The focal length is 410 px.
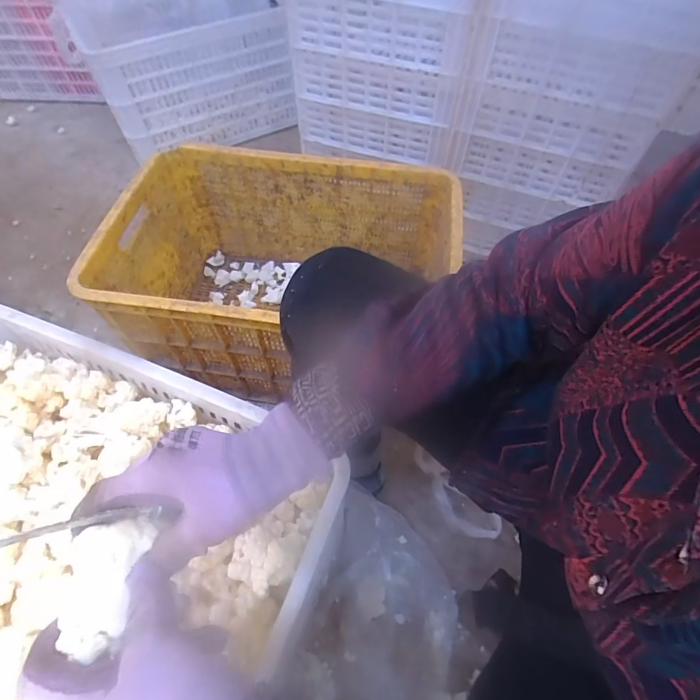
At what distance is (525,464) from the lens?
349mm

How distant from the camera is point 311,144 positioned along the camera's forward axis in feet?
2.937

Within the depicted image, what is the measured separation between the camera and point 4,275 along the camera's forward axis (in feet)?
3.307

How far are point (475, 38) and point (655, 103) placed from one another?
29.9 centimetres

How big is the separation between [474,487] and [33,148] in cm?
157.7

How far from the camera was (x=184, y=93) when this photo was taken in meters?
1.133

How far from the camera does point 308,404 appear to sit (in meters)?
0.289

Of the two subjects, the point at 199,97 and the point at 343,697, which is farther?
the point at 199,97

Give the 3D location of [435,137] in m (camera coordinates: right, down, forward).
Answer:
(0.161, -0.402, 0.785)

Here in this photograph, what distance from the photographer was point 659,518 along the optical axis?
0.208m

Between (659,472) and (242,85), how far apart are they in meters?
1.395

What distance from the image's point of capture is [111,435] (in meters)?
0.478

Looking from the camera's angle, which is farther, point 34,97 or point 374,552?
point 34,97

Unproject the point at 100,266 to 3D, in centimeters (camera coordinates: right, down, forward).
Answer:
(-37.8, -12.7, 62.8)

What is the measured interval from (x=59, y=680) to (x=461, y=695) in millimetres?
543

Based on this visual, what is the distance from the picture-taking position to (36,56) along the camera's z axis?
1.366m

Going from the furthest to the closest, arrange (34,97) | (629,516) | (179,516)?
(34,97), (179,516), (629,516)

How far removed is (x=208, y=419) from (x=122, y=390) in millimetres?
119

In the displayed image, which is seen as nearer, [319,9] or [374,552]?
[374,552]

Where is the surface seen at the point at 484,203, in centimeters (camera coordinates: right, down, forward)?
(27.4, -29.8, 84.6)

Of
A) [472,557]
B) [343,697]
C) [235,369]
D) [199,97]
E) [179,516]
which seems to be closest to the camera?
[179,516]

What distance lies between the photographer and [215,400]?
46.2 cm

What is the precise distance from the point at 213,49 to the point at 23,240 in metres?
0.711
